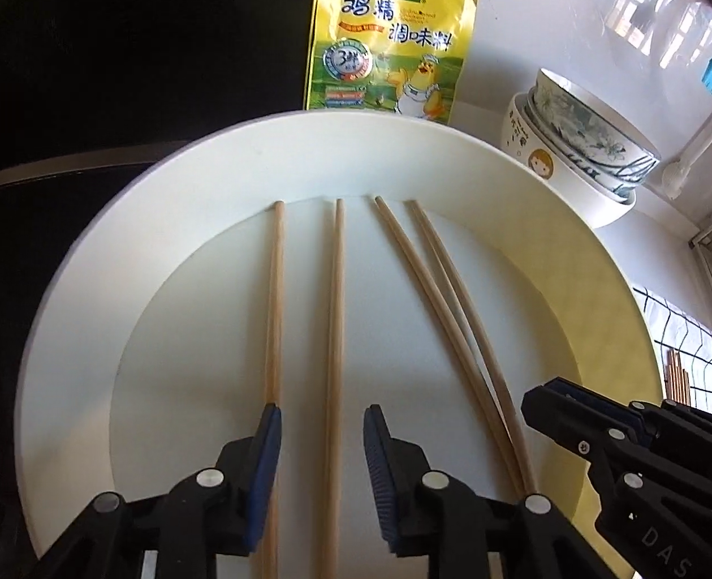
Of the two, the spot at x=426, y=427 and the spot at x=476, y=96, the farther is the spot at x=476, y=96.
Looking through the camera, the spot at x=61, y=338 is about 0.096 m away.
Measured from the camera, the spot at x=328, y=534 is 0.118 m away.
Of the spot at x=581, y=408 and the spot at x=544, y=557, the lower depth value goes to the spot at x=544, y=557.
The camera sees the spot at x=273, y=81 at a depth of 0.195 m.
